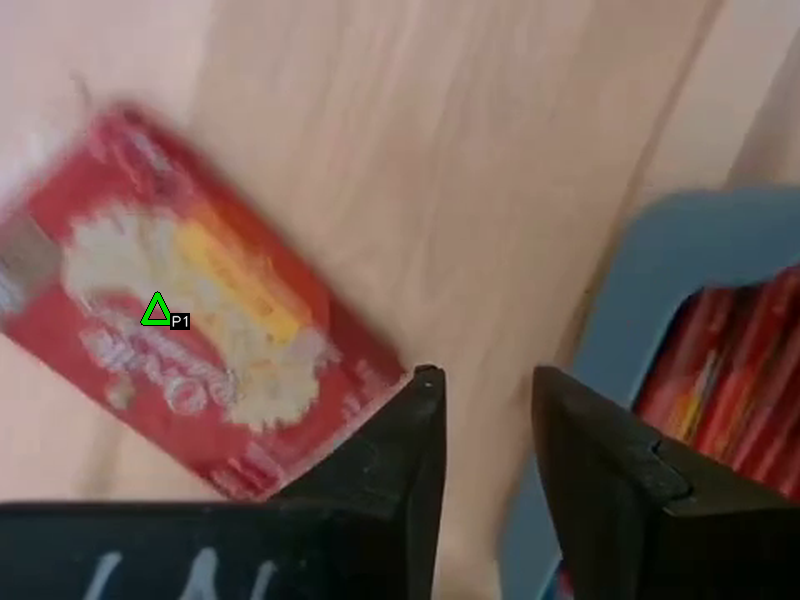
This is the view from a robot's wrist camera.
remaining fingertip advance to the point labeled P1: 0.11 meters
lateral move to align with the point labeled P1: 0.13 meters left
